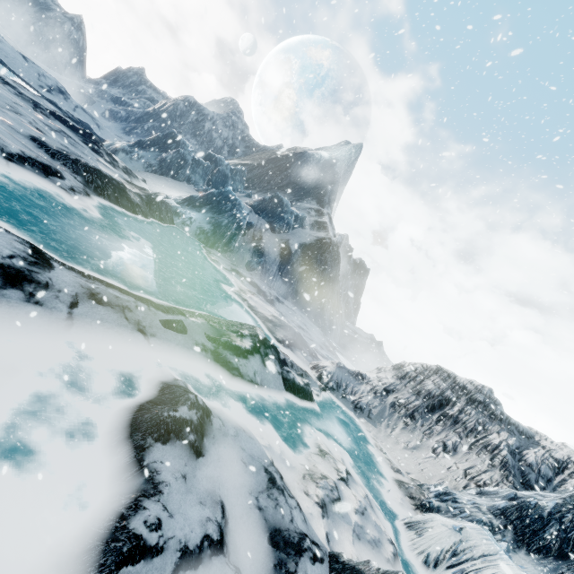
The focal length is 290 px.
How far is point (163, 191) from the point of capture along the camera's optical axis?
31.0m

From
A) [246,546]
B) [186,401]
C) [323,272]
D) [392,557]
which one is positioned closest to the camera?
[246,546]

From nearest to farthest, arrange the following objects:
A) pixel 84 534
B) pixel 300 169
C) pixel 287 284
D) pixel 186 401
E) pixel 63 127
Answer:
pixel 84 534 → pixel 186 401 → pixel 63 127 → pixel 287 284 → pixel 300 169

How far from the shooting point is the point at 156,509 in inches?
128

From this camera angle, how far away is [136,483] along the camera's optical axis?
3520 mm

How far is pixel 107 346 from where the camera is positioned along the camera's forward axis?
5441mm

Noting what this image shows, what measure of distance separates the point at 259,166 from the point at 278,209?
18.2 meters

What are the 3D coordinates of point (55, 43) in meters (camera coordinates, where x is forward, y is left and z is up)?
(79.69, 64.37, 67.61)

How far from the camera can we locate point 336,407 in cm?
1305

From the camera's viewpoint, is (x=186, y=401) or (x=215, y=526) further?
(x=186, y=401)

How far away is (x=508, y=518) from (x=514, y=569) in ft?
11.4

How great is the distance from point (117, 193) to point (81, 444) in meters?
15.8

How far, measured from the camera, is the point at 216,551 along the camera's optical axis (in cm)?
349

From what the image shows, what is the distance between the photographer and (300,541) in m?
4.26

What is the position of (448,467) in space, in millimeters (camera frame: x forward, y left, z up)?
(12281, -6927, -7733)

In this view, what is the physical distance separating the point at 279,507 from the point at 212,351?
4.23 meters

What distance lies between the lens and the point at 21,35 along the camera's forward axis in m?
72.8

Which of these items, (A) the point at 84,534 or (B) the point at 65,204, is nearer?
(A) the point at 84,534

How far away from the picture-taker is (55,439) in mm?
3602

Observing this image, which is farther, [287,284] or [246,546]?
[287,284]

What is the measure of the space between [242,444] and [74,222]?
30.8ft

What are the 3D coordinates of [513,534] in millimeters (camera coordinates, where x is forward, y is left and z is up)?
(8852, -6984, -7648)

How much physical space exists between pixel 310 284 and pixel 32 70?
168 feet
